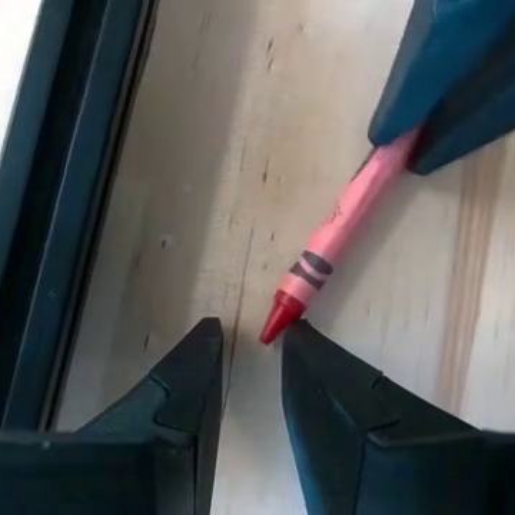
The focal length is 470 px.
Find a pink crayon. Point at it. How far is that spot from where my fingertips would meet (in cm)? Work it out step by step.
Where the fingertips would meet: pixel (253, 342), depth ≈ 11.0 cm
Pink crayon: pixel (314, 266), depth ≈ 10.7 cm
Forward = object depth − fingertip depth = 10.7 − 11.0 = -0.3 cm
Right of the fingertips ≈ 1.4 cm
Down from the fingertips ≈ -1.8 cm
Distance = √(forward² + right² + down²) = √((-0.3)² + 1.4² + (-1.8)²) = 2.3 cm
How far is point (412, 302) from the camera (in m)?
0.115
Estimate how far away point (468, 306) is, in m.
0.117
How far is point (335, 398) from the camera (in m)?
0.068
